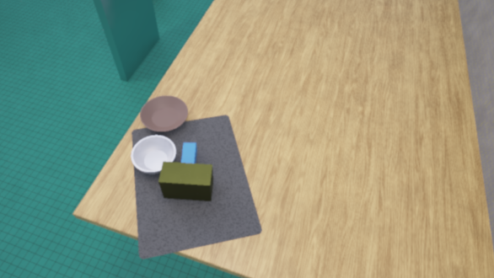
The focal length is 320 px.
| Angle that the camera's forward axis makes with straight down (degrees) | 37 |
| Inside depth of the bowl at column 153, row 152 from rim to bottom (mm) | 36 |
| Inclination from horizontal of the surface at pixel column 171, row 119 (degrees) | 2 |
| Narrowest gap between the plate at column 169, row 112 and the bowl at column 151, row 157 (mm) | 30 |
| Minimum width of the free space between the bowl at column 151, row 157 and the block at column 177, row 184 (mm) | 9 |
